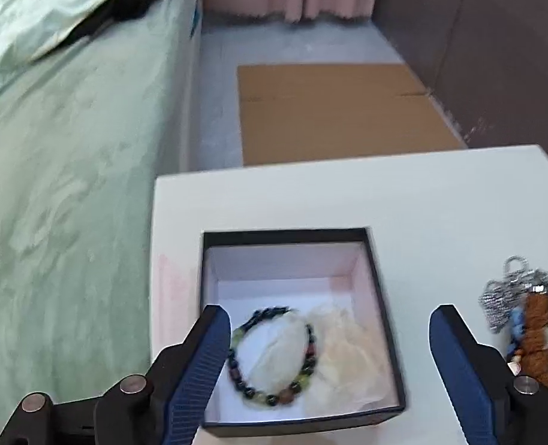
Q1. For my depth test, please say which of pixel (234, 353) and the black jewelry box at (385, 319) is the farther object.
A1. Pixel (234, 353)

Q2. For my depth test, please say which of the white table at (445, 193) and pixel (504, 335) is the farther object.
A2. The white table at (445, 193)

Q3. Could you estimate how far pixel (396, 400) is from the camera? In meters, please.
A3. About 0.171 m

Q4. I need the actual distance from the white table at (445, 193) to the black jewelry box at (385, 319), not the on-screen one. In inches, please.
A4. About 7.4 in

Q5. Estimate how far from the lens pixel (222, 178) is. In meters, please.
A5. About 0.337 m

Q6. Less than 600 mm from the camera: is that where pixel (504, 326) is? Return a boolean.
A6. True

